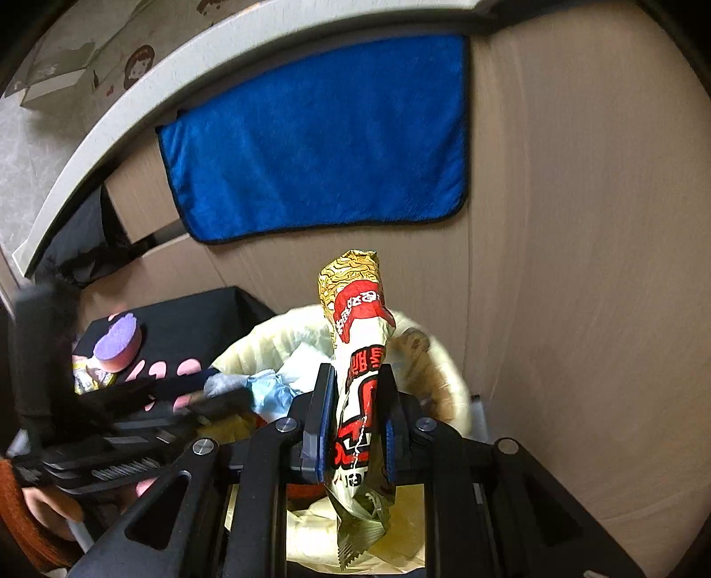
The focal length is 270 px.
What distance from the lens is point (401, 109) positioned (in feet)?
0.71

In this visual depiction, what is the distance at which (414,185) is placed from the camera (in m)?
0.27

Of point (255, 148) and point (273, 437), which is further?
point (255, 148)

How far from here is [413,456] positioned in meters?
0.07

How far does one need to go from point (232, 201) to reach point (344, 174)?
140 millimetres

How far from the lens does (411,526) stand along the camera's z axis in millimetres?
108

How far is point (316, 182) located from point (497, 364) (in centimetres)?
38.8

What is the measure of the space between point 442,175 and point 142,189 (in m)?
0.40

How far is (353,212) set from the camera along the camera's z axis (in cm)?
29.8

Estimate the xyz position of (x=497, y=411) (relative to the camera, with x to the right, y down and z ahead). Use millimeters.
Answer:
(258, 196, 413)

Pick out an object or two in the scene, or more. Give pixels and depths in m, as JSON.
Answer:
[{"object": "bin", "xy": [267, 338], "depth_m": 0.255}]

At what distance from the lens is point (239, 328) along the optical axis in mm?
340

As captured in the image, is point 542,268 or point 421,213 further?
point 421,213

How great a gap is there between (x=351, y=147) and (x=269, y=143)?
0.09m

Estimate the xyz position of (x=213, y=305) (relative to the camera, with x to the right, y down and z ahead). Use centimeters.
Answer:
(-19.4, 0.5, 34.3)

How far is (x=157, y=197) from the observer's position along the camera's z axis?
0.29 meters

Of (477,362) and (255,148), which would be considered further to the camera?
(477,362)

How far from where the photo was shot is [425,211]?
0.29 m
